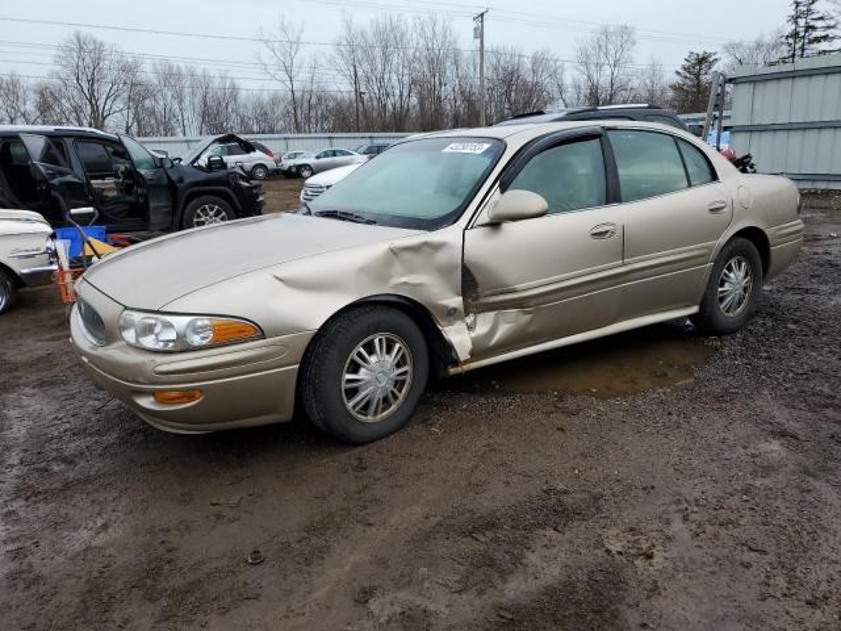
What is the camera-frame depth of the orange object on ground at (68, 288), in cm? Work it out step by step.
Edges: (68, 268), (68, 303)
Physical span across the view ≈ 30.6 cm
Span in pixels = 303 - 268 = 35 px
Focal length ≈ 660 px
Depth = focal length × physical span / span in pixels = 660 × 30.6 / 35 = 577.0 cm
